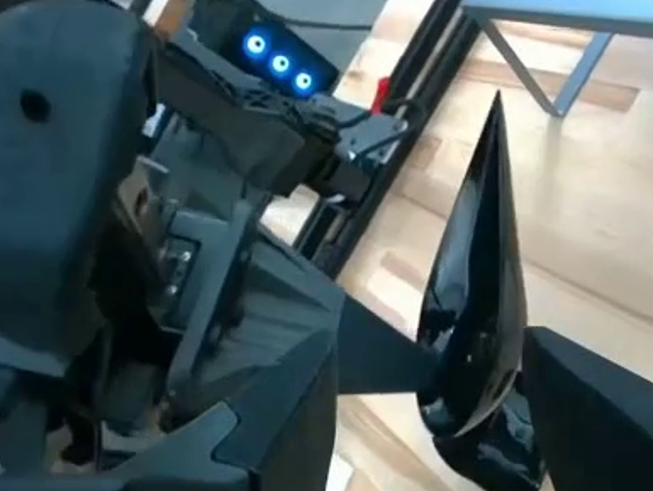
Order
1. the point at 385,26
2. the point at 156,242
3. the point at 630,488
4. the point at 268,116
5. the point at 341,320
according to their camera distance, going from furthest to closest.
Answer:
the point at 385,26, the point at 268,116, the point at 341,320, the point at 156,242, the point at 630,488

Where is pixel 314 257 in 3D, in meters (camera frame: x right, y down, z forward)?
(-0.011, 0.013, 0.609)

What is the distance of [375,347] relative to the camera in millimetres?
170

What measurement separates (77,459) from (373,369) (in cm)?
9.4

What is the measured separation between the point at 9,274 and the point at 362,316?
9.8 cm

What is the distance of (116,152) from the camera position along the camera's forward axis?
0.106m

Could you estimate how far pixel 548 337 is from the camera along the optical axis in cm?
9.6

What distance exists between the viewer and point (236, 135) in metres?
0.489

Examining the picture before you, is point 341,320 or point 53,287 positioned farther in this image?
point 341,320

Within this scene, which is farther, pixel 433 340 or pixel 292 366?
pixel 433 340

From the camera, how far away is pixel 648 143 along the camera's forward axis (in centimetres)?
39.9

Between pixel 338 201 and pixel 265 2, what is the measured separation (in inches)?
113.89

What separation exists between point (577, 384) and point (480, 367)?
0.239 feet

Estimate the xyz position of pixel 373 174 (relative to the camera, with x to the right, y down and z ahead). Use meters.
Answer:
(0.052, -0.075, 0.582)

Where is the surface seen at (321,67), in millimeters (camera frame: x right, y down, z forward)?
(-11, -696, 2197)

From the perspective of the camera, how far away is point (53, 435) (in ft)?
0.527

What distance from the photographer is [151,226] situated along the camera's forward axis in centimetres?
14.6

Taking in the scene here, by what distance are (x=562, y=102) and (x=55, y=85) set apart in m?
0.451

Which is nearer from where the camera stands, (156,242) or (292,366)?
(292,366)

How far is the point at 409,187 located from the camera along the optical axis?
1.869 ft

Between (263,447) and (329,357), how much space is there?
0.104 feet

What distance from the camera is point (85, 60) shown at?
10.9 centimetres

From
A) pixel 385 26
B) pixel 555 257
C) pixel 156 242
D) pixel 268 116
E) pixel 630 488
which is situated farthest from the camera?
pixel 385 26
